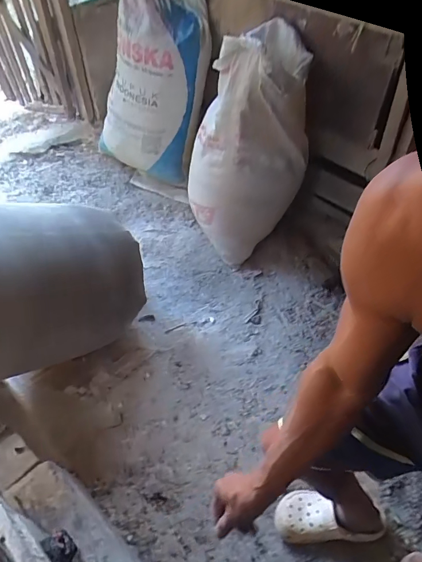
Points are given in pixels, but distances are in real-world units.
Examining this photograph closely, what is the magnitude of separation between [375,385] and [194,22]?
4.610 ft

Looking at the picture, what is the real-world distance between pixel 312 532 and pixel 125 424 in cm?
52.4

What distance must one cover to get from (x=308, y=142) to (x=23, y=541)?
4.357 feet

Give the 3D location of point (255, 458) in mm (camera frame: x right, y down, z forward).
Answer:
(113, 451, 1036)

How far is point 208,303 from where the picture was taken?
1403 mm

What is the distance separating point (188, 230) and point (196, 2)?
0.790 metres

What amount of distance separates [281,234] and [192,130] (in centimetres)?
54.6

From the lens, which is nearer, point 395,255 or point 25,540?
point 395,255

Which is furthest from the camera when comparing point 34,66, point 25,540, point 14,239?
point 34,66

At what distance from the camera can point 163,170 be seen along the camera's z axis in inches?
65.47

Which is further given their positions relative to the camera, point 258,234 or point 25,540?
point 258,234

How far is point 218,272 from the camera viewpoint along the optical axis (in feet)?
4.815

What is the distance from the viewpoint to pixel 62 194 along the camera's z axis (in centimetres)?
167.6

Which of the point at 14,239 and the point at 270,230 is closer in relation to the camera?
the point at 14,239

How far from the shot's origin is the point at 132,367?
46.86 inches

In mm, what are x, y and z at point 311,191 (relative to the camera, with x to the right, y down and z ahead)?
(379, -338, 1536)

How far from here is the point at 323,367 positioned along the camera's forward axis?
483 millimetres

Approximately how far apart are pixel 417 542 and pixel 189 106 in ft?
4.960

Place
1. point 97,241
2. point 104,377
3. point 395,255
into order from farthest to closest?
point 104,377 → point 97,241 → point 395,255

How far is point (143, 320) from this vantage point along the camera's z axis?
131.3 centimetres

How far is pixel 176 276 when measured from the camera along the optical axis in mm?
1461

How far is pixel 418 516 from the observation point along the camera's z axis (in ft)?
3.205

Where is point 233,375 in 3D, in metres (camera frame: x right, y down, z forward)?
(0.064, 0.276, 1.186)
